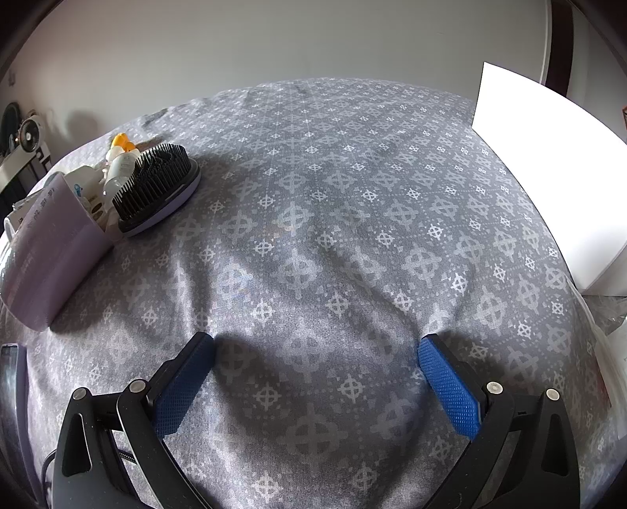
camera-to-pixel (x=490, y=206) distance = 16.5 cm.
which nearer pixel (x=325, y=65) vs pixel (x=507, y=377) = Pixel (x=507, y=377).
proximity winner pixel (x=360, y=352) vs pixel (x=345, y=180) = Pixel (x=360, y=352).
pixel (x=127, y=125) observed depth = 40.3 cm.
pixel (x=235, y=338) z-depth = 11.0 cm.
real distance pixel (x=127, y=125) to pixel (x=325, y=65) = 47.5 cm.
